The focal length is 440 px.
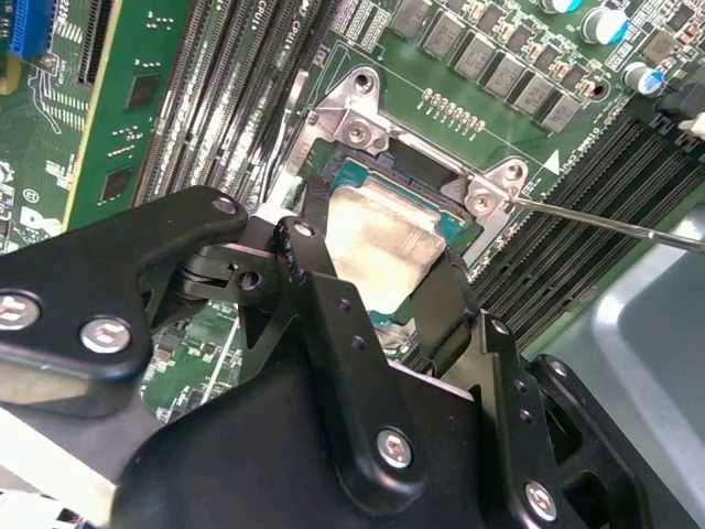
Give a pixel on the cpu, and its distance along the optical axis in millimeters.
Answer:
(380, 237), 143 millimeters

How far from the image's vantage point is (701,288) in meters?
0.14

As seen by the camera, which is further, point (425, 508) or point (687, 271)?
point (687, 271)

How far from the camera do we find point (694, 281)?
0.466ft

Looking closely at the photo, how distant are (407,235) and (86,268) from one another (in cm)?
9.6

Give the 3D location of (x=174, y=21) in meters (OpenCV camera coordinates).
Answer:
(-0.044, -0.061, 0.109)

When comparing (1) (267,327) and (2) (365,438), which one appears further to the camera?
(1) (267,327)

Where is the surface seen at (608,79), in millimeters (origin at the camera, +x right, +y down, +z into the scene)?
(75, -53, 126)

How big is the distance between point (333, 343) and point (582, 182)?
111 millimetres

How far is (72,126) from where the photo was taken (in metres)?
0.14

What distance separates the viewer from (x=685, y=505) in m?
0.12

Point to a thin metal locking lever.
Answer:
(617, 224)

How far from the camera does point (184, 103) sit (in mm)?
129

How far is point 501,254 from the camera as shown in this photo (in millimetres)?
159

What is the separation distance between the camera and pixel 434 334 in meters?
0.13

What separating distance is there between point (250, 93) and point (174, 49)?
0.02 metres

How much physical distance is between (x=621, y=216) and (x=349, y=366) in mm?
125

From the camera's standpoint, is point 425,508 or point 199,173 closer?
point 425,508

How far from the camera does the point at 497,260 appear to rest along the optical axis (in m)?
0.16
